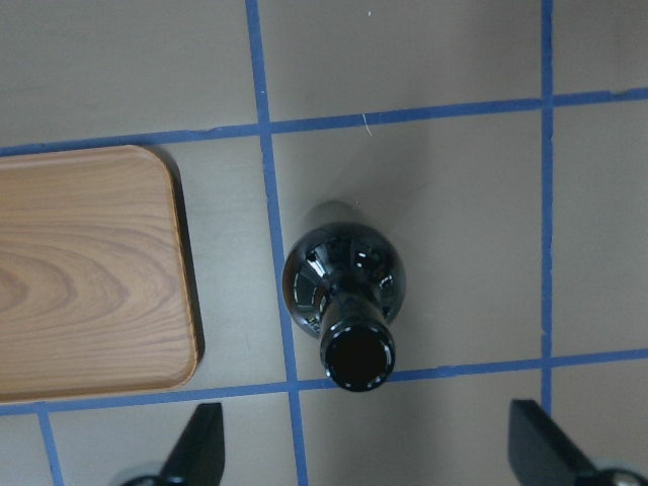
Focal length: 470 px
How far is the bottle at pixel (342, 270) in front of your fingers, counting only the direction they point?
Estimated 90 mm.
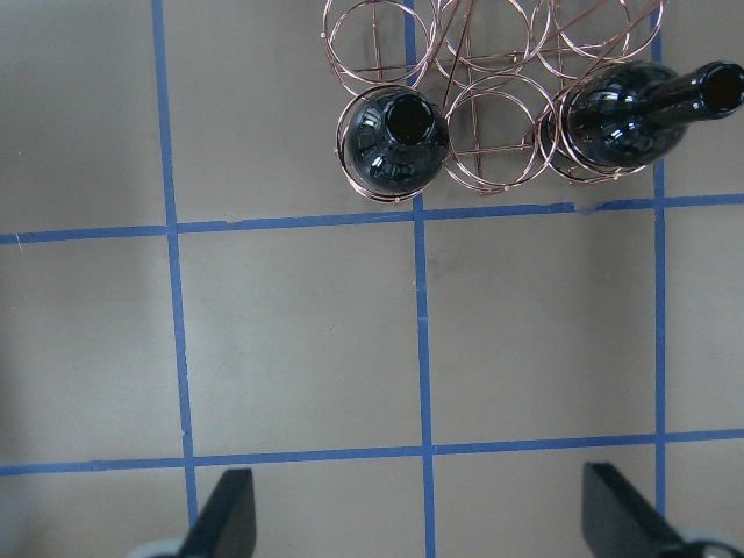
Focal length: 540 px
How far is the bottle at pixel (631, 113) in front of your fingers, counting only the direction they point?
Estimated 202 mm.
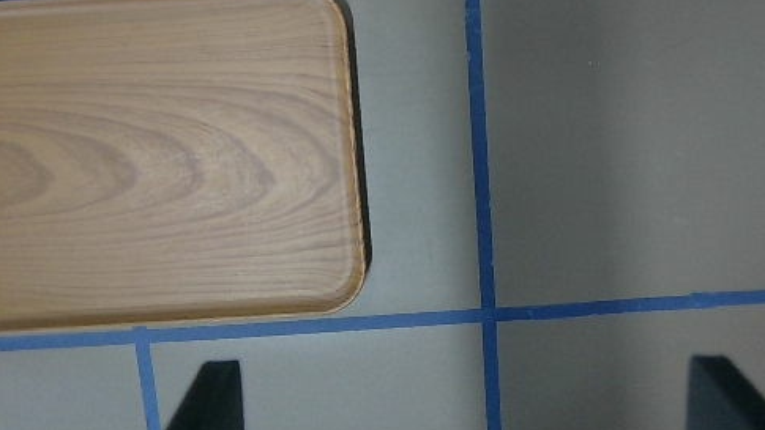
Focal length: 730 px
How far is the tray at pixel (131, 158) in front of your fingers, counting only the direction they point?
Estimated 328 mm.
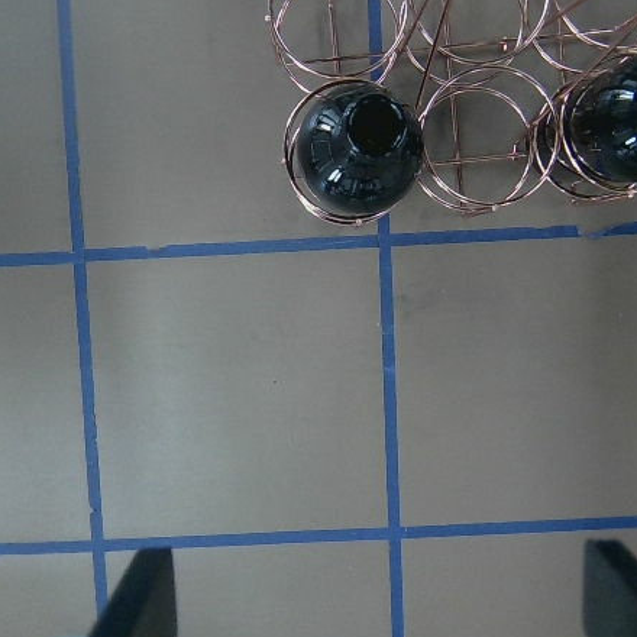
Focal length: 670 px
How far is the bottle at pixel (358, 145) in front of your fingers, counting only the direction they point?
Estimated 128 mm.
